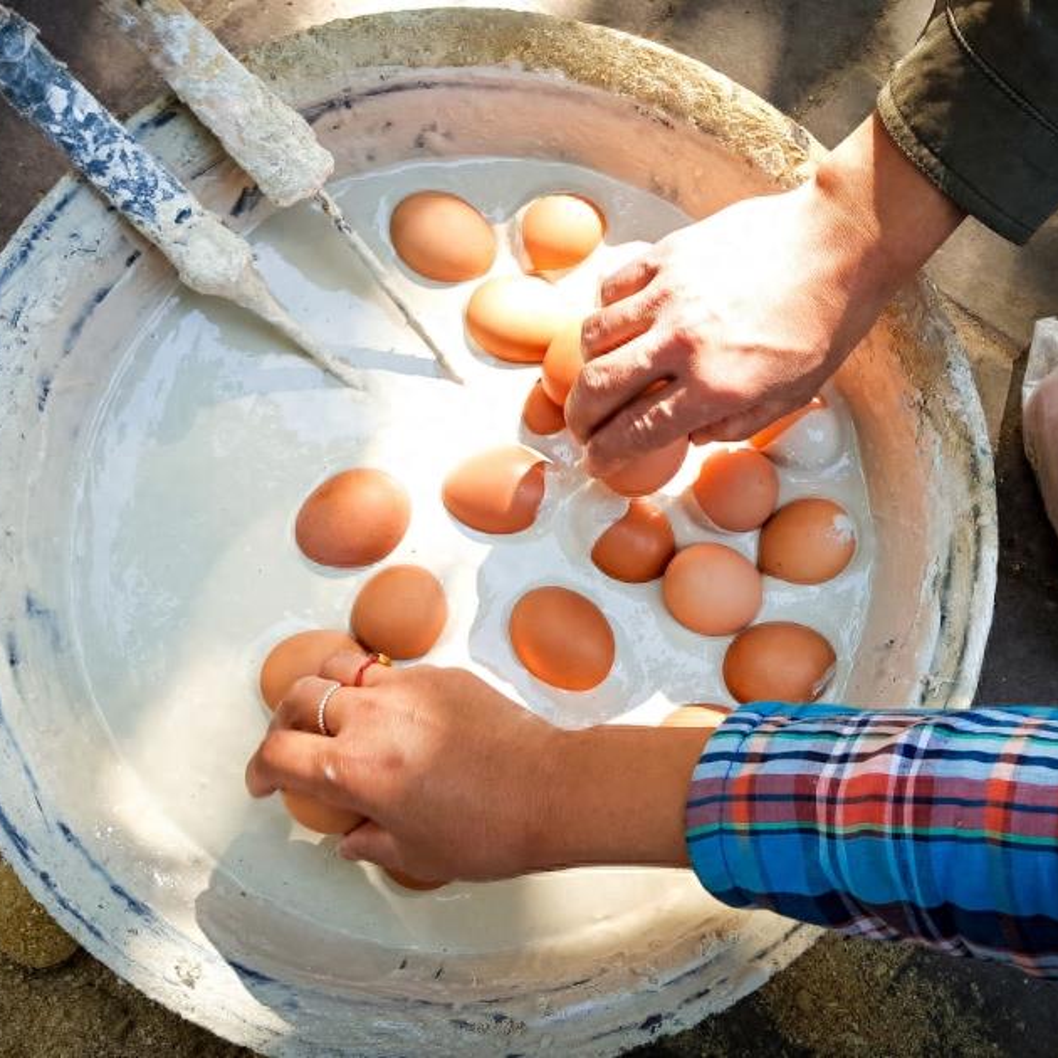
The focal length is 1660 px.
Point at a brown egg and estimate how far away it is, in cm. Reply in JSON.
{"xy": [353, 519], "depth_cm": 78.4}
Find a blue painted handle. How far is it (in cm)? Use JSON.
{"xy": [108, 157], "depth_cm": 73.4}
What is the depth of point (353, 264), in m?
0.840
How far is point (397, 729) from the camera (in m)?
0.651
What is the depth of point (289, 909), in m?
0.775
